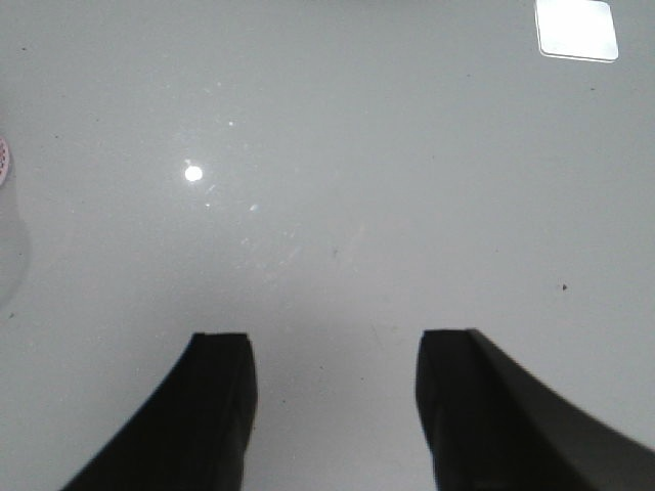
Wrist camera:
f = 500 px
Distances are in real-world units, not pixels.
Pixel <374, 263> lies at a distance from pixel <76, 115> of about 9.6 inches.
Relative to the camera, pixel <76, 115> sits at a depth of 14.6 inches.
The depth of pixel <374, 263> is 13.1 inches.
Relative to the camera, pixel <259, 307> sits at a depth of 12.5 inches.
